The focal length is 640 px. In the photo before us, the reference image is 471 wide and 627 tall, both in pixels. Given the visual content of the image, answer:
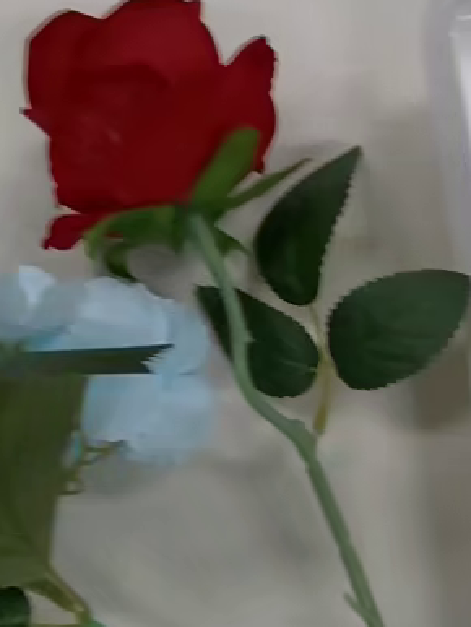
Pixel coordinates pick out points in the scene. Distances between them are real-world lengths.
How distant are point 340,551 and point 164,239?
0.416ft

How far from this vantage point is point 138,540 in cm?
21.9

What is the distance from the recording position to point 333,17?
263mm

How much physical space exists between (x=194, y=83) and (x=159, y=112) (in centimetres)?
1.3

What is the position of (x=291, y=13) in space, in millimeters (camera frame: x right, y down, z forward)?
(22, -118, 263)

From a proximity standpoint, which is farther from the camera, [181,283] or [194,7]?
[181,283]

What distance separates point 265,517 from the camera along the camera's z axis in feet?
0.73

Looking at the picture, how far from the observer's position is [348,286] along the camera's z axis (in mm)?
240

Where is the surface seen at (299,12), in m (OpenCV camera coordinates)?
(0.025, -0.118, 0.264)

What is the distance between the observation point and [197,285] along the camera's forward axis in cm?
24.0

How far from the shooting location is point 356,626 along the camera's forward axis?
0.21m

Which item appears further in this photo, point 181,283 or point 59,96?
point 181,283

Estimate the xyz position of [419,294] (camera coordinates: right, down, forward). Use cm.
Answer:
(5.8, -0.6, 20.0)

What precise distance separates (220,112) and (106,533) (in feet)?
0.47

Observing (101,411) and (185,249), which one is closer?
(101,411)

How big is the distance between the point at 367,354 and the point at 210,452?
0.219 feet

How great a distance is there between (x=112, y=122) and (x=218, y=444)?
0.367 feet

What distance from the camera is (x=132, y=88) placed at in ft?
0.62

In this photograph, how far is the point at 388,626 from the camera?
21.3cm

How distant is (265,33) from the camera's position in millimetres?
261

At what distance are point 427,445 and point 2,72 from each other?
0.706ft
